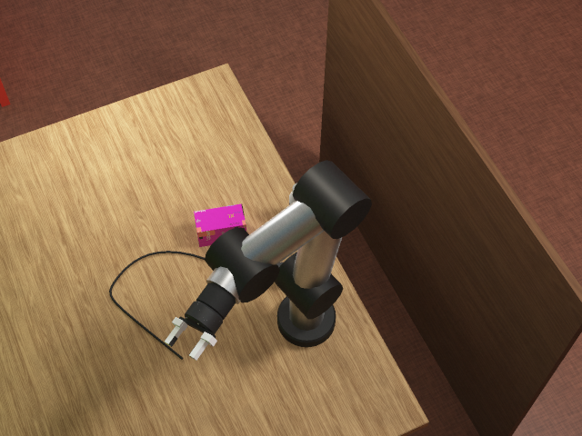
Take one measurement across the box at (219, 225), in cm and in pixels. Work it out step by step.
True span ≈ 12.0 cm
Opposite edges: (196, 229), (245, 221)
Apparent span = √((245 - 196)² + (229 - 221)²) = 50 px
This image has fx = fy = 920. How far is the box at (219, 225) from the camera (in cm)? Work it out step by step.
Distance = focal length · true span / apparent span = 920 · 12.0 / 50 = 220.8 cm
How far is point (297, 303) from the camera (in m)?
2.02
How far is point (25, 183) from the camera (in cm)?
241.4
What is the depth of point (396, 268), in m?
2.95
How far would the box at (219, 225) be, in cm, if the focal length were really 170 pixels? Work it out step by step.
Distance = focal length · true span / apparent span = 170 · 12.0 / 50 = 40.8 cm
